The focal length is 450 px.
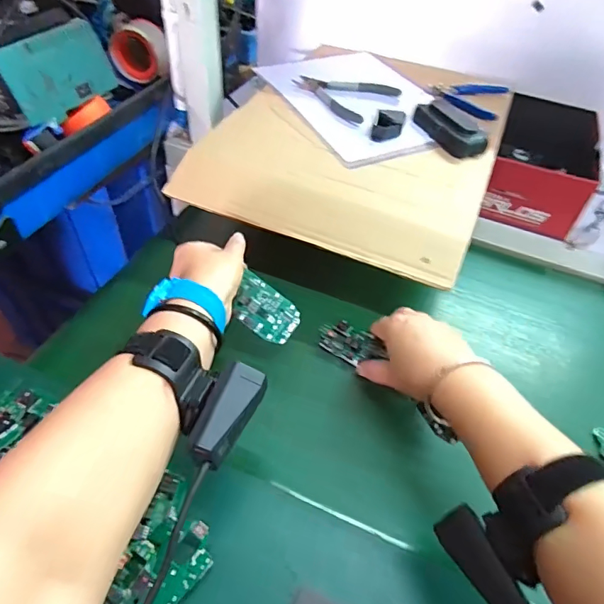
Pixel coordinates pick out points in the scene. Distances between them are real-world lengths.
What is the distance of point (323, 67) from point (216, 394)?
57.8cm

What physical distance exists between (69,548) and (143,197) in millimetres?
638

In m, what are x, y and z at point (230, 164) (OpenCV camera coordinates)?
(-0.081, -0.157, 0.514)

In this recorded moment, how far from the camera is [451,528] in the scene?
29.4cm

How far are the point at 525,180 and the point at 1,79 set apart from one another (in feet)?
2.131

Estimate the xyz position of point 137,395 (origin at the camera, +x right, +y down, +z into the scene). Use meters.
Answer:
(-0.098, 0.056, 0.268)

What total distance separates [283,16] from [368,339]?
0.609 metres

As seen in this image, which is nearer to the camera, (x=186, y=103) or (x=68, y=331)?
(x=68, y=331)

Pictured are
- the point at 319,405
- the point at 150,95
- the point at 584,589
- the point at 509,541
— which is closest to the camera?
the point at 584,589

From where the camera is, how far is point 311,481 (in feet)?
1.301

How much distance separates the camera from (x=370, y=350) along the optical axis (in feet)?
1.551

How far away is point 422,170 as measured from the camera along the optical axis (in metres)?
0.534

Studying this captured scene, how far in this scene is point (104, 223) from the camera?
81.0 cm

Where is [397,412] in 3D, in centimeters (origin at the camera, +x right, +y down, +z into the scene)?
(9.1, 10.5, 42.8)

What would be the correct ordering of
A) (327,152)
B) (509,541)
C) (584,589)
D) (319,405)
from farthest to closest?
(327,152)
(319,405)
(509,541)
(584,589)

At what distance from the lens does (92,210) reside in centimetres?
78.0

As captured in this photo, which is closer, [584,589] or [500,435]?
[584,589]

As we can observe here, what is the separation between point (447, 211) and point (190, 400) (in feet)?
1.129

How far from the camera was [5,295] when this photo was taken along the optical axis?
106.7cm

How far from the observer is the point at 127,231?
29.91 inches

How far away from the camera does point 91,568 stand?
0.210 meters

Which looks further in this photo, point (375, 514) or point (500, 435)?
point (375, 514)

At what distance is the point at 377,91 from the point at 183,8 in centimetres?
27.1
